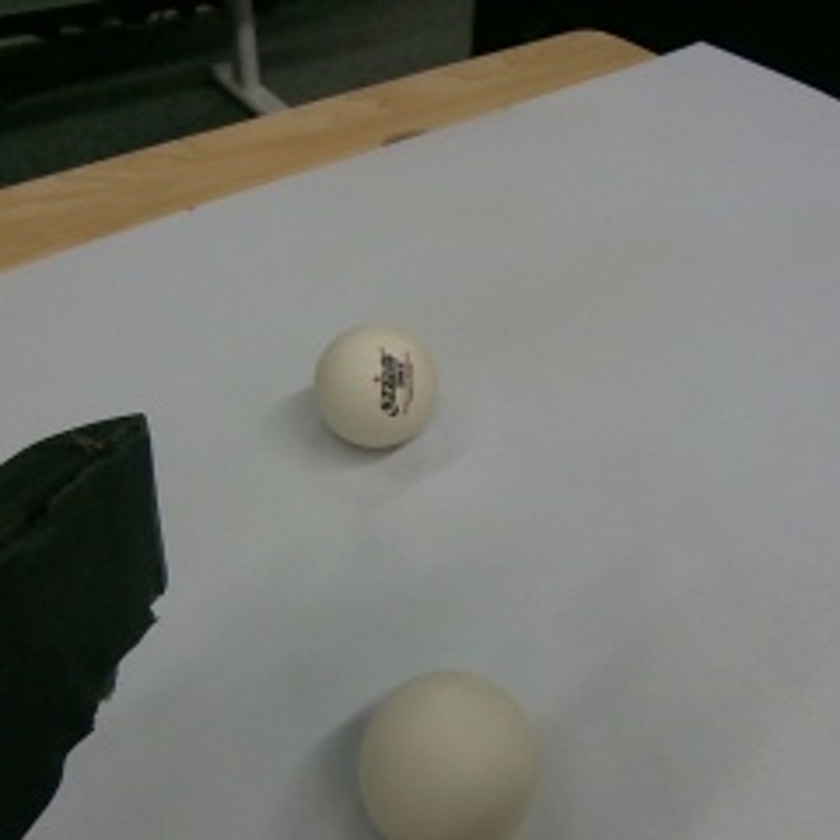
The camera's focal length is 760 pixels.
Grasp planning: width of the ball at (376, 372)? 3.7 cm
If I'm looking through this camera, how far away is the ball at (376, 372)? 23.4 cm
